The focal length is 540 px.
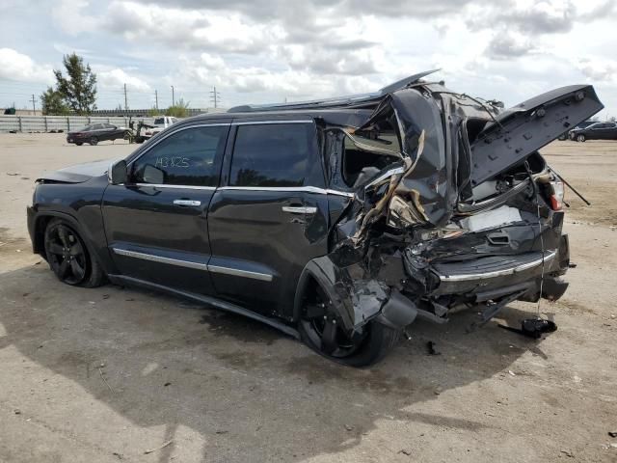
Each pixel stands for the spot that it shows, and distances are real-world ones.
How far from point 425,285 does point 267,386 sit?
4.04 ft

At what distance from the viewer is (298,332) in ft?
13.2

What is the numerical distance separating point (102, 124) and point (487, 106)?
116 ft

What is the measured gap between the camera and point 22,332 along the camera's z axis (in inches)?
173

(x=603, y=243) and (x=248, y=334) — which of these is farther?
(x=603, y=243)

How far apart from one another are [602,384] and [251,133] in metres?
3.03

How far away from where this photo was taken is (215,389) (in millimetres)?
3510

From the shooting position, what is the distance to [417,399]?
3.40m

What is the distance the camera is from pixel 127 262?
16.1 feet

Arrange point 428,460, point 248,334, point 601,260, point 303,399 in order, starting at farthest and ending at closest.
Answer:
point 601,260 > point 248,334 > point 303,399 > point 428,460

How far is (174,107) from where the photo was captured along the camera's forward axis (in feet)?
254

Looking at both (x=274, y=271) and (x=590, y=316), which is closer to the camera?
(x=274, y=271)

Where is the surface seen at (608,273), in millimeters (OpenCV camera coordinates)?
(3302, 461, 5914)

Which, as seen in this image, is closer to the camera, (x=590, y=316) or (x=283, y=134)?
(x=283, y=134)

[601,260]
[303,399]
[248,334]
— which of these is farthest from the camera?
[601,260]

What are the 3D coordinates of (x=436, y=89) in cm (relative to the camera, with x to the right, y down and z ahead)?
(83, -92, 347)

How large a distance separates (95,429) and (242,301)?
148 centimetres

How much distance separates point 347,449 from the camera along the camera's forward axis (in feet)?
9.49

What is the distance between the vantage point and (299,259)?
12.3 ft

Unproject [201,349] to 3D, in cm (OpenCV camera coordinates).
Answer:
(-81, 90, 409)

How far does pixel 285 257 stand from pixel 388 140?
3.55ft

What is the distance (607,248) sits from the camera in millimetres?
6992

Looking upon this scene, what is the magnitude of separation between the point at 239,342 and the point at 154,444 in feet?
4.40
